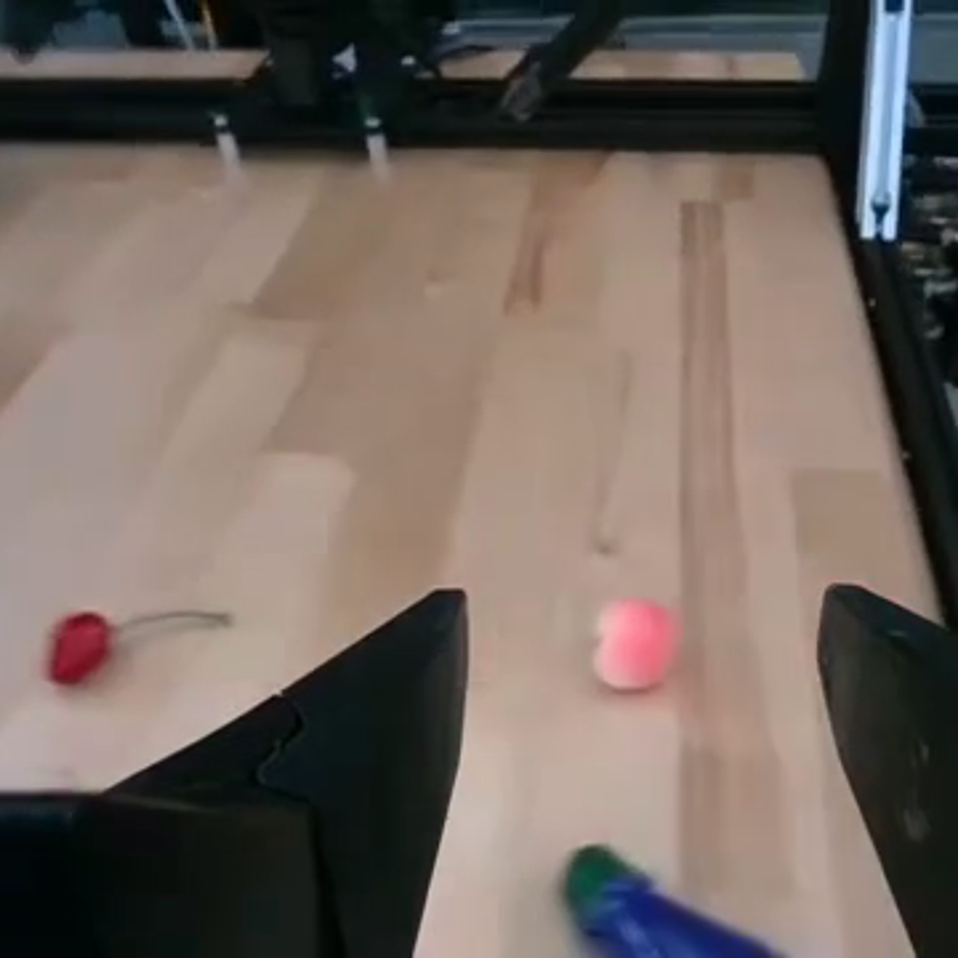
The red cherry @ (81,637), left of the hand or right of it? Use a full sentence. In the photo, the red cherry @ (81,637) is found to the left of the gripper.
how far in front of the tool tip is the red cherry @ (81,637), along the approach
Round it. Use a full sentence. In the pointing direction, the distance still to close between the jaws and the red cherry @ (81,637) is 17 cm.
